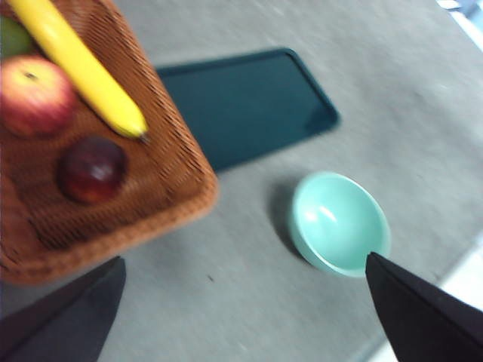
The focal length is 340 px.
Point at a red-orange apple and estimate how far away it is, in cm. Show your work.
Location: (32, 93)
Edge pixels: (38, 57), (38, 133)
Apparent span = 133 - 57 = 76 px
True span ~ 7.0 cm
Depth = focal length * true span / apparent span = 340 * 7.0 / 76 = 31.3 cm
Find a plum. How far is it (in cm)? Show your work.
Location: (93, 170)
Edge pixels: (74, 199), (111, 141)
Apparent span = sqrt((111 - 74)**2 + (199 - 141)**2) = 69 px
True span ~ 6.2 cm
Depth = focal length * true span / apparent span = 340 * 6.2 / 69 = 30.6 cm
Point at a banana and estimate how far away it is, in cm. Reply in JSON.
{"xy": [79, 63], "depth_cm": 35.4}
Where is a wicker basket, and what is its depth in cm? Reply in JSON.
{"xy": [177, 161], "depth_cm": 36.3}
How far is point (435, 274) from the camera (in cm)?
48.0
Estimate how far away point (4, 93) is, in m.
0.294
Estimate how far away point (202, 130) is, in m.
0.439
